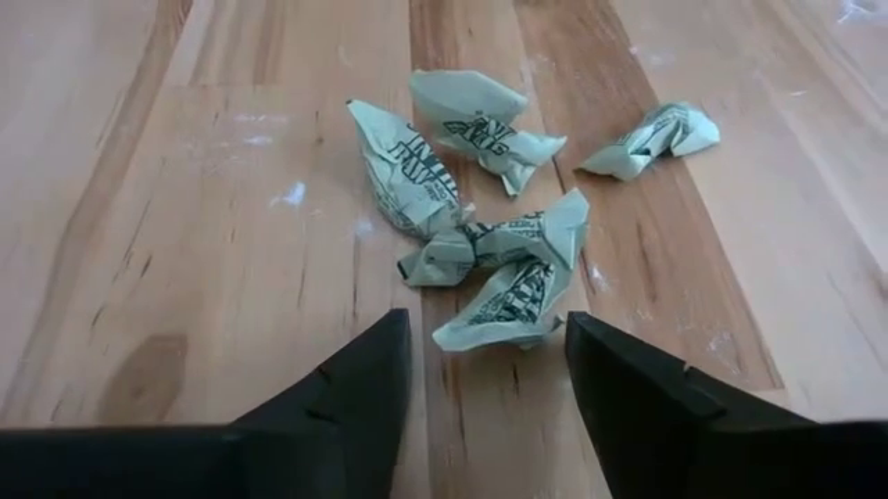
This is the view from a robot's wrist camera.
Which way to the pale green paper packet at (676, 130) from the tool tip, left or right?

right

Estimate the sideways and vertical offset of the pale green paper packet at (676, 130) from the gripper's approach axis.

6.1 centimetres to the right / 4.1 centimetres up

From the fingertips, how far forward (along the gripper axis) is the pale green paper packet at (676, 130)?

around 5.1 centimetres

